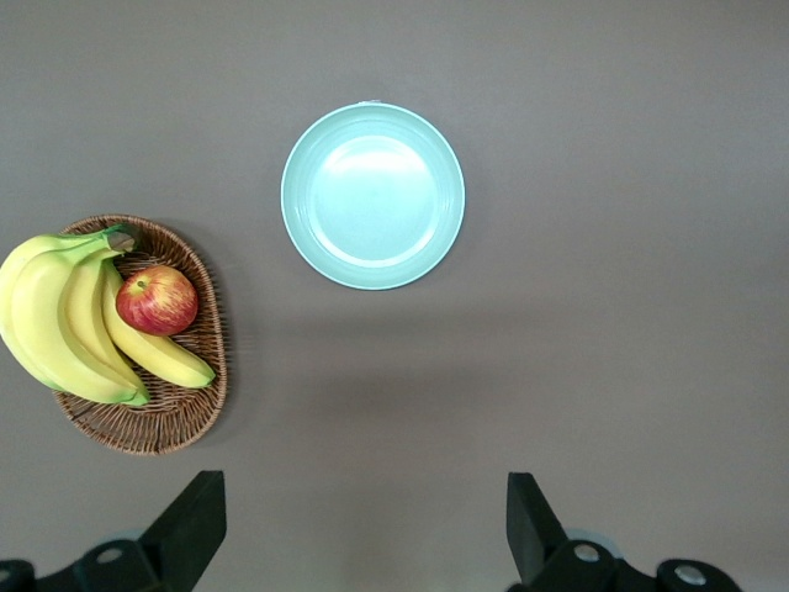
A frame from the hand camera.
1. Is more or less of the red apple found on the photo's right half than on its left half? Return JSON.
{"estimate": "less"}
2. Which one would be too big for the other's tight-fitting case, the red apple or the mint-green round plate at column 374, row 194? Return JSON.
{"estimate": "the mint-green round plate"}
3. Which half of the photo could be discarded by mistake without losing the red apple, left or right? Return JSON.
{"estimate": "right"}
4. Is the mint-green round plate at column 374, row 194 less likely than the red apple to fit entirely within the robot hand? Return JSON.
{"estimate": "yes"}
